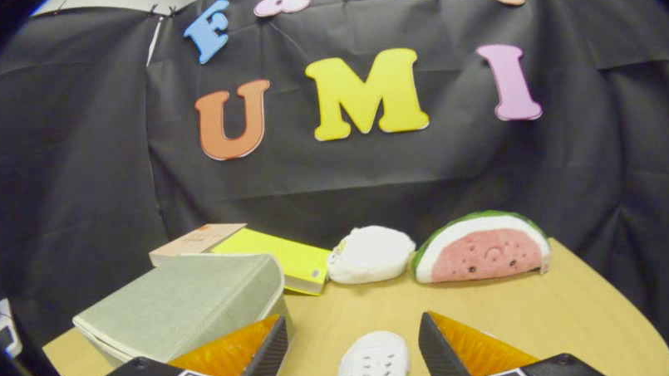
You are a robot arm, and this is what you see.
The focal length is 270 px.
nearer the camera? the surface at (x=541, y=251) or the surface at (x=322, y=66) the surface at (x=541, y=251)
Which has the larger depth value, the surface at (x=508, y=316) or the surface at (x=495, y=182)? the surface at (x=495, y=182)
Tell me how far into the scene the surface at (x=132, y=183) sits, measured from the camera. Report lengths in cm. ~85.1 cm
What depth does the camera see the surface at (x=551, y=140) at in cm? ~64.6 cm
